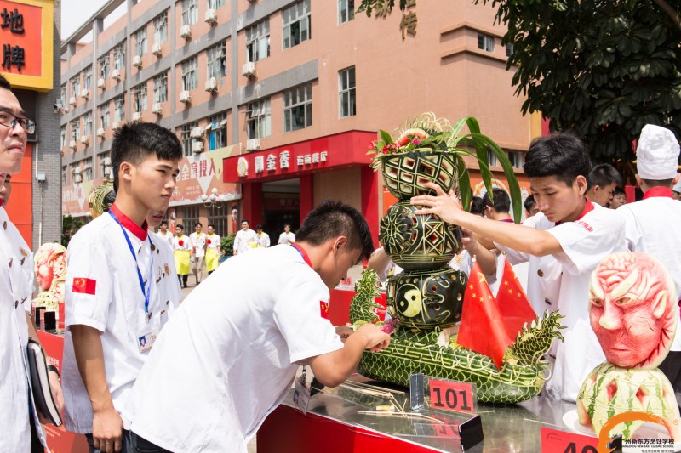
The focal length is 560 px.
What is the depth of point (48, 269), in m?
4.012
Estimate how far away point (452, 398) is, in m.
1.633
